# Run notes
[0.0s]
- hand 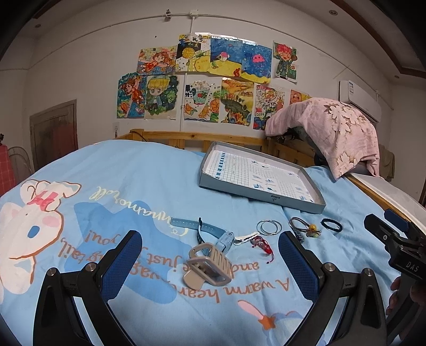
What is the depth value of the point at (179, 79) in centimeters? About 101.6 centimetres
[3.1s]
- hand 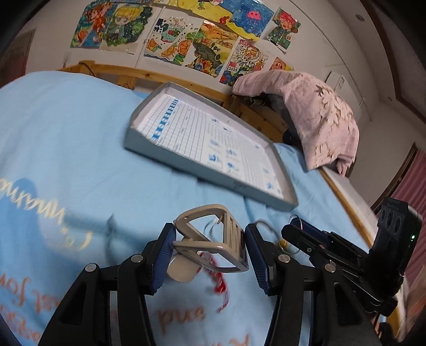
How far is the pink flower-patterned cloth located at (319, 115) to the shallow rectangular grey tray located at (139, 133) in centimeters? About 59.3 centimetres
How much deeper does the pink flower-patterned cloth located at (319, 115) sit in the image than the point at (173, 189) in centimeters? About 24.0 centimetres
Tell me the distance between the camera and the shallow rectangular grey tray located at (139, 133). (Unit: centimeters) About 18.8 centimetres
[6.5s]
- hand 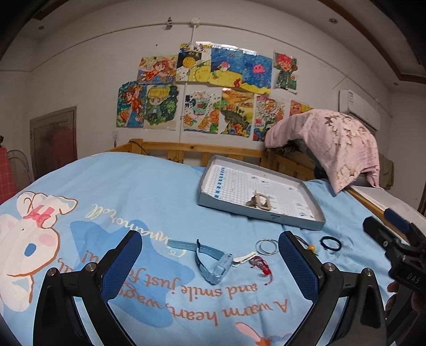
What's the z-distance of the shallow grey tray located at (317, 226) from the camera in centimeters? About 35.5 centimetres
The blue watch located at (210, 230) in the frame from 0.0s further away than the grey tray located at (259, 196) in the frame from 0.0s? No
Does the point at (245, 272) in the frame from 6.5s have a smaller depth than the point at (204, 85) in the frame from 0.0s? Yes
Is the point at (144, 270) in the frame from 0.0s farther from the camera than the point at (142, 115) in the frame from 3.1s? No
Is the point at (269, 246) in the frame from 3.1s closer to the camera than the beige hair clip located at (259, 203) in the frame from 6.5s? Yes
